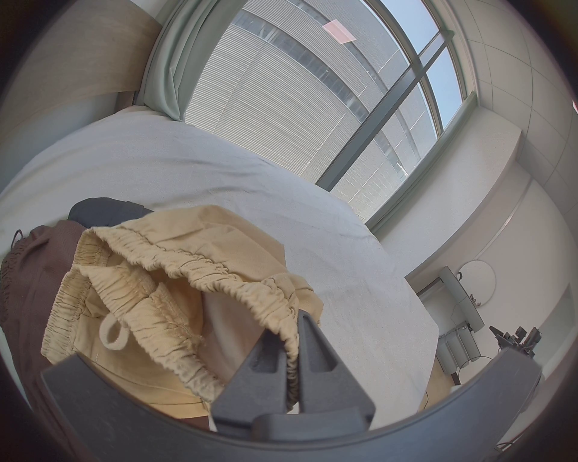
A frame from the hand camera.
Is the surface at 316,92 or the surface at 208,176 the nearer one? The surface at 208,176.
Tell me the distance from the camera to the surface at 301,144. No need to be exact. 1177mm.
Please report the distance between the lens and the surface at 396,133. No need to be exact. 1223mm.
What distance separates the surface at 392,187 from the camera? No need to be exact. 1730mm.
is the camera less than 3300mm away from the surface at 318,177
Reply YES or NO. YES.
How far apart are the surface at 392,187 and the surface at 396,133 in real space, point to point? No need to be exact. 705mm.
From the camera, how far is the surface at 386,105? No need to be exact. 1000mm.
